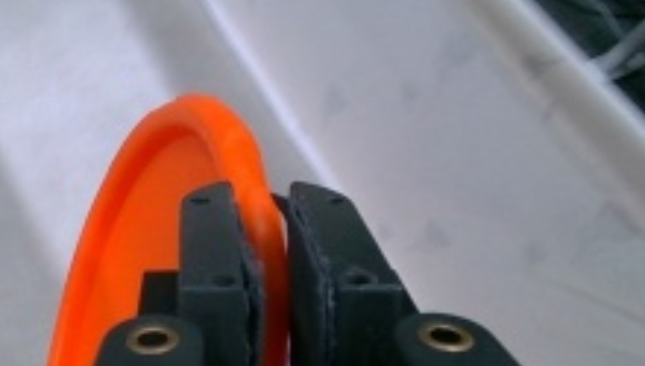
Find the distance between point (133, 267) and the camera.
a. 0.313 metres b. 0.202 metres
b
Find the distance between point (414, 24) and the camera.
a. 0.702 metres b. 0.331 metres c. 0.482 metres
b
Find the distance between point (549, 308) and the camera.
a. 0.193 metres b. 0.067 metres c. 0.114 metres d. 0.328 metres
d
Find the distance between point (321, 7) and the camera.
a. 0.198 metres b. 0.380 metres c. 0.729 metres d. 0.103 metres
b
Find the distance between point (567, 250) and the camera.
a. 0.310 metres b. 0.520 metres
a
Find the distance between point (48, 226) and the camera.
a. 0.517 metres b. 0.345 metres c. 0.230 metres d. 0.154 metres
b
